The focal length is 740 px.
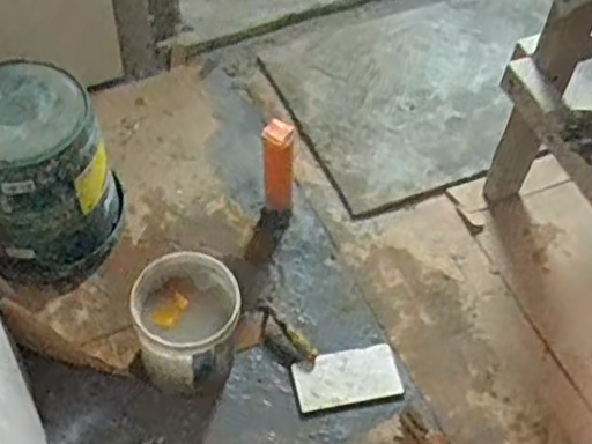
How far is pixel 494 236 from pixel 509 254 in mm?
56

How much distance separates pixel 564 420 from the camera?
1.37 metres

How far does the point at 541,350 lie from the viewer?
144.5cm

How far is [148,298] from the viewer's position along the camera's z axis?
49.77 inches

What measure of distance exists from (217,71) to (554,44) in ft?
2.62

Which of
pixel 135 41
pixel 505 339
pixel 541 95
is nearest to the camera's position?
pixel 541 95

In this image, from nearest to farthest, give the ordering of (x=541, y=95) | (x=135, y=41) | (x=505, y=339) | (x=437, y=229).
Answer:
1. (x=541, y=95)
2. (x=505, y=339)
3. (x=437, y=229)
4. (x=135, y=41)

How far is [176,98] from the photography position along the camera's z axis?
177.8 centimetres

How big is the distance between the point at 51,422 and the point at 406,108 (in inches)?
40.89

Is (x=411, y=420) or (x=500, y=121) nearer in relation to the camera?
(x=411, y=420)

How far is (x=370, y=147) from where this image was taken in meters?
1.67

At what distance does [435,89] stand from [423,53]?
13.3cm

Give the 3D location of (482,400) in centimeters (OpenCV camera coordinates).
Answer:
(33.7, 32.3, 137.4)

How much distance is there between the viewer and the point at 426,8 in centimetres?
201.0

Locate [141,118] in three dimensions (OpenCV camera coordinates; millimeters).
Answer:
(-361, -242, 1719)

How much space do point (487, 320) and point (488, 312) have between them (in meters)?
0.02

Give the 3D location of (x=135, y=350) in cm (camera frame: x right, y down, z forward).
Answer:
(-29.9, 24.0, 138.3)

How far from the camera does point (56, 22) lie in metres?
1.71

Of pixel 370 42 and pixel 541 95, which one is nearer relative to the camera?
pixel 541 95

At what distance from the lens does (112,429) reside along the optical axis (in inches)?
51.36

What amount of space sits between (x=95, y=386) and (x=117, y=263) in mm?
255

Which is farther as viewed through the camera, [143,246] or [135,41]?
[135,41]

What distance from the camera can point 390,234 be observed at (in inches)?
62.37
